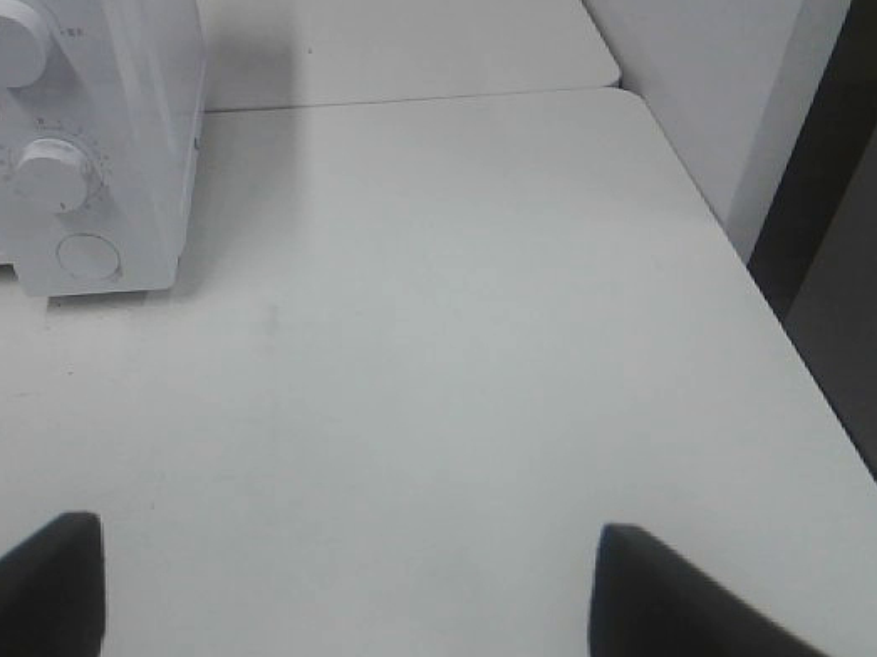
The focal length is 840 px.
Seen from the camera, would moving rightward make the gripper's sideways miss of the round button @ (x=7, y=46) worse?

yes

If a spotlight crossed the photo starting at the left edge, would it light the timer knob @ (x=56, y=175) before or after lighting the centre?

before

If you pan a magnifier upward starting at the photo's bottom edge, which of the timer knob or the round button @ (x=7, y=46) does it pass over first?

the timer knob

